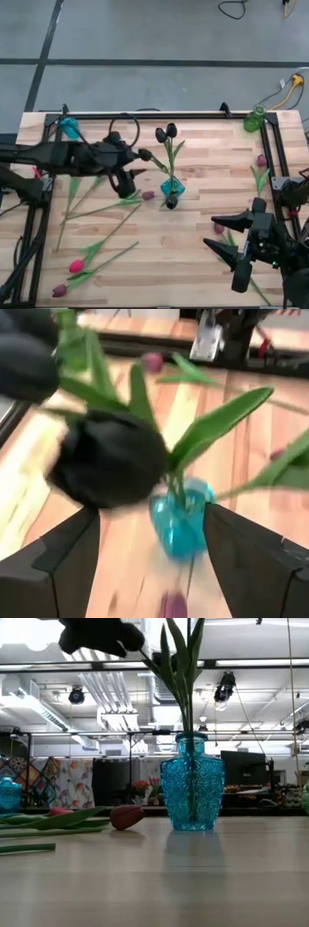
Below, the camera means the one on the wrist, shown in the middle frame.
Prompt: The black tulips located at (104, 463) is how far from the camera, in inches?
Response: 4.1 in.

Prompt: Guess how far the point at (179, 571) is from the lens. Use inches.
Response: 14.0 in.

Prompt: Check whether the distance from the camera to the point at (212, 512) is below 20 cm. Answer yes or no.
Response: Yes.

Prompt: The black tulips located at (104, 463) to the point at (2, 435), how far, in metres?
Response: 0.455 m.

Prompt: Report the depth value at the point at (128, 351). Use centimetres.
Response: 61.7 cm.

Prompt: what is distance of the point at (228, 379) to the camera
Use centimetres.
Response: 57.7 cm.

